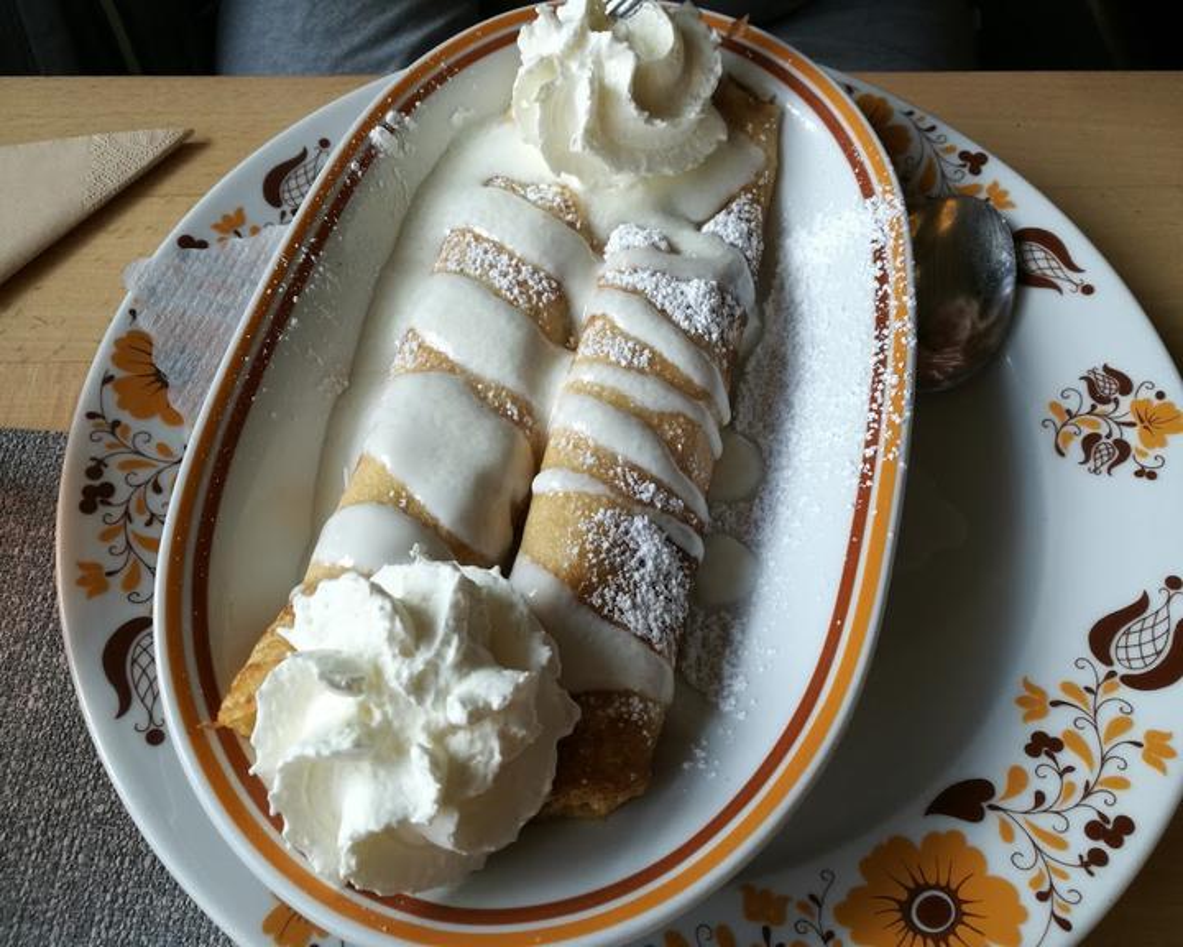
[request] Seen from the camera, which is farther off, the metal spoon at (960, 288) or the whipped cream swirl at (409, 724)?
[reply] metal spoon
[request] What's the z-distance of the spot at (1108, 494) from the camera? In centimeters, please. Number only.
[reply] 39.3
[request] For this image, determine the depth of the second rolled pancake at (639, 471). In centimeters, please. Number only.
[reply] 37.6
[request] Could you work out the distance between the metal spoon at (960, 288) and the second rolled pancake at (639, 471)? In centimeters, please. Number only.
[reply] 10.7
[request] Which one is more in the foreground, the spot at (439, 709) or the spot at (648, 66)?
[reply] spot at (439, 709)
